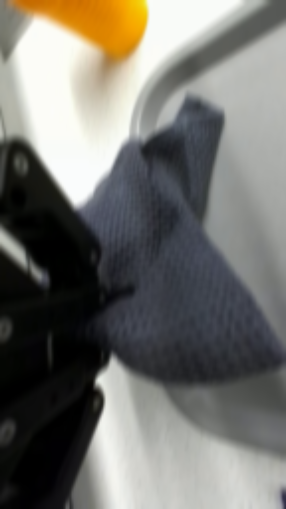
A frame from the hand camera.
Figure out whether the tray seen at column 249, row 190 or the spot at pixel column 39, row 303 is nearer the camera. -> the spot at pixel column 39, row 303
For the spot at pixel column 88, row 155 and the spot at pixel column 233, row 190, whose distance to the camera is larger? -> the spot at pixel column 88, row 155
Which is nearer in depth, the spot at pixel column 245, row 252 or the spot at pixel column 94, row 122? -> the spot at pixel column 245, row 252
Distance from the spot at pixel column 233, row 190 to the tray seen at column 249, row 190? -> 0.012 m
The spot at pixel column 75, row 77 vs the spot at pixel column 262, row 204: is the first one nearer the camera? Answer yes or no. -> no
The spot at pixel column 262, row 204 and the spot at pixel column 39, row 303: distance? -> 0.178 m
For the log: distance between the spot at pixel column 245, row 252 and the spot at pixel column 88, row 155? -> 0.213 m
